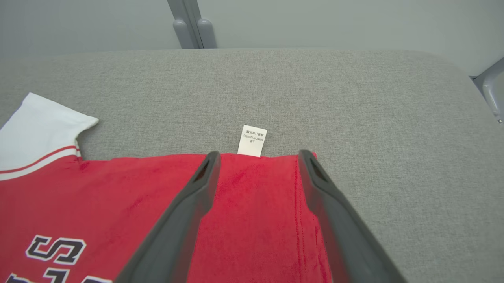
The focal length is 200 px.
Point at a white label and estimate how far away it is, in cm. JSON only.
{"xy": [252, 140], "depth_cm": 21.3}
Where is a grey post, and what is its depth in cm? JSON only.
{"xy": [193, 27], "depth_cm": 53.9}
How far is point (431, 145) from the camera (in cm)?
23.2
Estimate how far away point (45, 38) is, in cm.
57.0
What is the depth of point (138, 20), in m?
0.52
